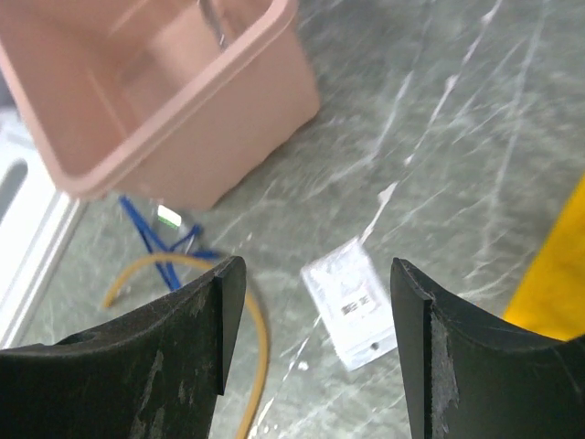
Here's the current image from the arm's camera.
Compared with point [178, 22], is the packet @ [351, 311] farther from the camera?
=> no
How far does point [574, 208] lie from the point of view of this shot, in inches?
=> 10.7 in
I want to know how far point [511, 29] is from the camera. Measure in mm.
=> 339 mm
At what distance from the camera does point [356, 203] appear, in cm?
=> 35.4 cm
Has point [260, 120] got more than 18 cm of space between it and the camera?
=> yes
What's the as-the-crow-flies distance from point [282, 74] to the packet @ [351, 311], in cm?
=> 19.8 cm
